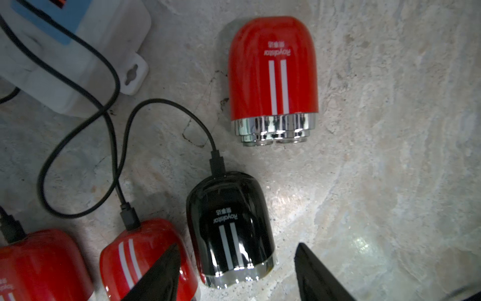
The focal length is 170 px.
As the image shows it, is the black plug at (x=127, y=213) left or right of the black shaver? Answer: left
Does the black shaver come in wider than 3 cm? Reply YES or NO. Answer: YES
